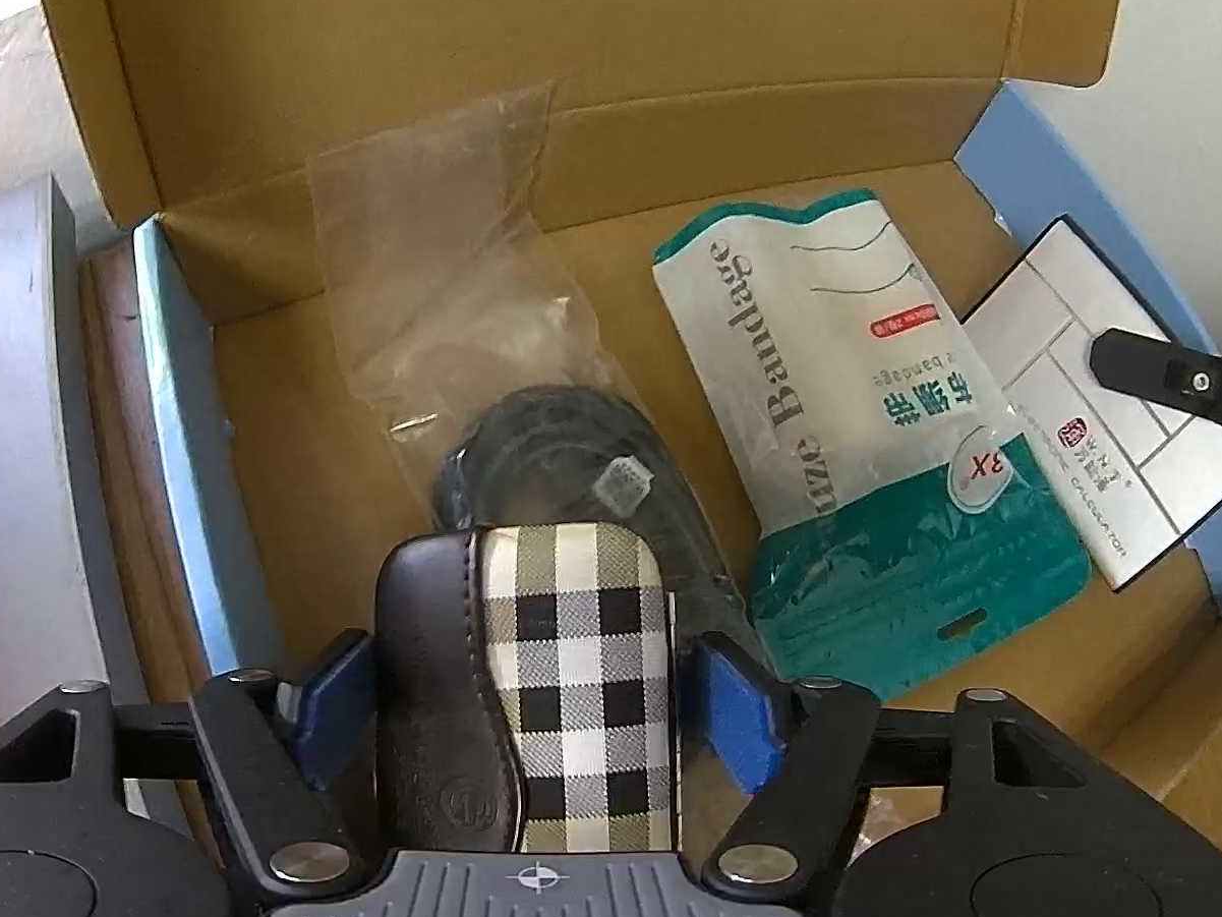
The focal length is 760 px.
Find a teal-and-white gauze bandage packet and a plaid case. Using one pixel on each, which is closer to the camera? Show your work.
Teal-and-white gauze bandage packet: at (873, 453), depth ≈ 18.6 cm
Plaid case: at (547, 687), depth ≈ 13.4 cm
Compare the depths: 13.4 < 18.6
Closer: plaid case
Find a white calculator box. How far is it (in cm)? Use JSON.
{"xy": [1106, 403], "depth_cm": 19.7}
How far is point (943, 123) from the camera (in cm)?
26.1
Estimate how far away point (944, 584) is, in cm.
18.8
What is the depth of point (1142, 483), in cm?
18.7
